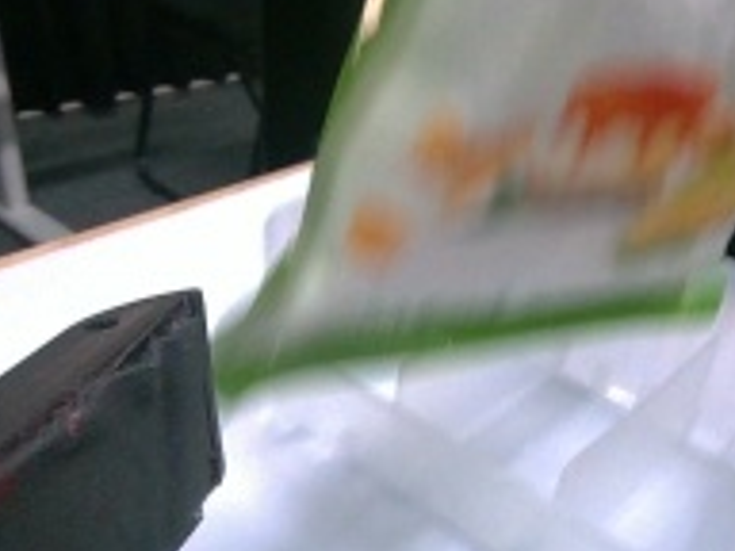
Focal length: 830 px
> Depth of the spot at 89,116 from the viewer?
237.7 cm
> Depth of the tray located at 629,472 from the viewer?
32.6 cm
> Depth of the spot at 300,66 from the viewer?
153.4 cm
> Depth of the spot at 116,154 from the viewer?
215.6 cm
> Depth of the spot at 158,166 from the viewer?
210.6 cm
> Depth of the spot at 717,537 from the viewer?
32.2 cm
